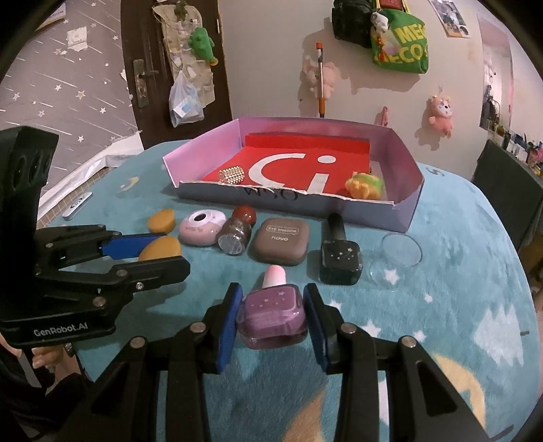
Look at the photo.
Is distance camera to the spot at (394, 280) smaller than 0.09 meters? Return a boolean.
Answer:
False
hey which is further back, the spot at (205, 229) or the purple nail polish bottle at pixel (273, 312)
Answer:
The spot at (205, 229) is deeper.
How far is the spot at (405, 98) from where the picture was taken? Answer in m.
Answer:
Somewhere near 0.826 meters.
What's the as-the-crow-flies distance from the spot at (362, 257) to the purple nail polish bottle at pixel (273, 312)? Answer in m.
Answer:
I get 0.120 meters.
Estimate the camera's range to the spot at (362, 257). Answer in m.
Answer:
I'd estimate 0.179 meters.
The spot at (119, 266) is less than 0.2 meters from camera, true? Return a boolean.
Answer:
True
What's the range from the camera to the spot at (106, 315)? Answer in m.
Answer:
The depth is 0.068 meters.
